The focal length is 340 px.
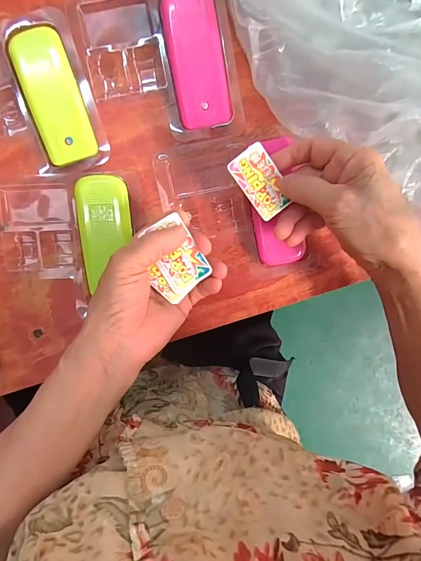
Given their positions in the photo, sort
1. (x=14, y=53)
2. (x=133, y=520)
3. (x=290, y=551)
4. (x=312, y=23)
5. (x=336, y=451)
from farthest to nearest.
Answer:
1. (x=336, y=451)
2. (x=14, y=53)
3. (x=312, y=23)
4. (x=133, y=520)
5. (x=290, y=551)

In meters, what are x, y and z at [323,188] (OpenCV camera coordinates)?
(0.076, -0.062, 0.235)

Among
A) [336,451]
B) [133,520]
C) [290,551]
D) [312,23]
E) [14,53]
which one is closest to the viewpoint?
[290,551]

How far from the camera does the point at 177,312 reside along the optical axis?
0.869 feet

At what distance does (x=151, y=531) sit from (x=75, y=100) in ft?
1.080

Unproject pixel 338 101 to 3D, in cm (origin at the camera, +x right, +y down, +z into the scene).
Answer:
(9.7, -13.6, 26.4)

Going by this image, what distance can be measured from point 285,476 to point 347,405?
925 mm

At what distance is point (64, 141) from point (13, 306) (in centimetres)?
15.6

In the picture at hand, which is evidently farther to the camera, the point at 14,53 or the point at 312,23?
the point at 14,53

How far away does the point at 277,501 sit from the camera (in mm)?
207

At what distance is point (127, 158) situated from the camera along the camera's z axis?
0.308 metres

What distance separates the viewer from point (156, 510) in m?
0.213

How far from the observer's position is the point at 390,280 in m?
0.242

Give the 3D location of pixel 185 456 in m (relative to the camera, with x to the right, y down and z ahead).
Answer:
(-0.018, 0.126, 0.240)

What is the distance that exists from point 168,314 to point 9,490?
15.5 centimetres

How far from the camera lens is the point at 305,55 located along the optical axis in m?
0.268

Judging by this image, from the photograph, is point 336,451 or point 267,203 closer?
point 267,203

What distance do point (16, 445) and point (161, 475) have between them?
0.100m

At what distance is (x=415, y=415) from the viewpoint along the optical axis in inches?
12.32

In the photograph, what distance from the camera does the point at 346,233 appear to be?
23.1 cm

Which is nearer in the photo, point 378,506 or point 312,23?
point 378,506

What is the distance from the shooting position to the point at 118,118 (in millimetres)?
301

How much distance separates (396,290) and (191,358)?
0.285 m
